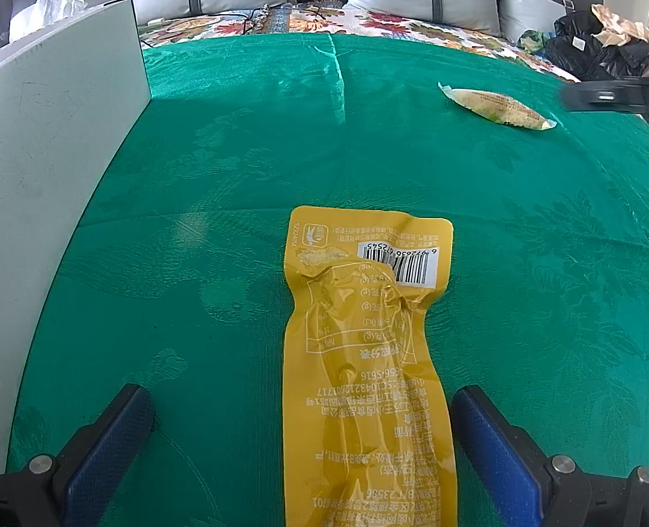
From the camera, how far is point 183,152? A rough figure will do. 0.20 m from the camera.
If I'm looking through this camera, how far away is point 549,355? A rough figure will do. That's 0.12 m.
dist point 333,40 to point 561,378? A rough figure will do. Looks like 0.43 m.
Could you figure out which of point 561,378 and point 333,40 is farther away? Point 333,40.
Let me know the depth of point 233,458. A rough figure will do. 0.09 m or so.
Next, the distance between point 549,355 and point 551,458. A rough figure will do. Best guess: 0.07 m.
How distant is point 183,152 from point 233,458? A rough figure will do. Roughly 0.18 m in a straight line.
